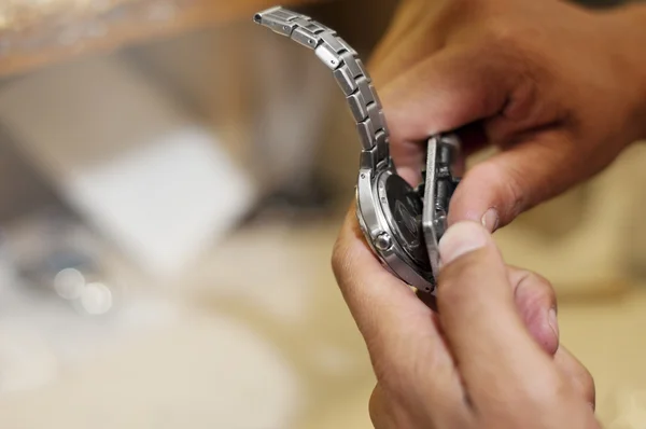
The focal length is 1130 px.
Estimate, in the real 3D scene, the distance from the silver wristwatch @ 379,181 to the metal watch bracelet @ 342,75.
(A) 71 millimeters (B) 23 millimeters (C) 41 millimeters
C
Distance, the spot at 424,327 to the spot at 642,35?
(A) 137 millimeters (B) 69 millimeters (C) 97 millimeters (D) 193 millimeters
D
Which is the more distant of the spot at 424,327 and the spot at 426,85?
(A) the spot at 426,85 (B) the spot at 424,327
A
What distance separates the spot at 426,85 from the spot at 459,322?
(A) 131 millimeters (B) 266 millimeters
A
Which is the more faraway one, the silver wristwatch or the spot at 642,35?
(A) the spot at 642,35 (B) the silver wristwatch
A
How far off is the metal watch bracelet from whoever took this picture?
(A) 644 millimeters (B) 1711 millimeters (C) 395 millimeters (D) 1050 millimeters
C
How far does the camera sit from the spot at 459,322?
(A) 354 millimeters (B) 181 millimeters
A
